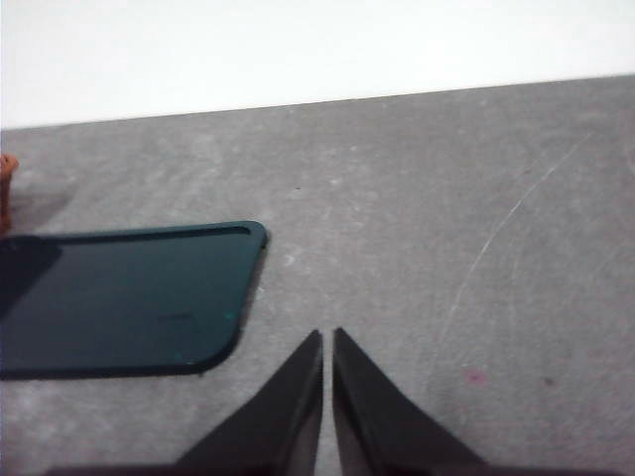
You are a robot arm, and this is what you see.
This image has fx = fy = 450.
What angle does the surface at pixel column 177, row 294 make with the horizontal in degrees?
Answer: 1 deg
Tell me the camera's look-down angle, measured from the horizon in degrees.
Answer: 34 deg
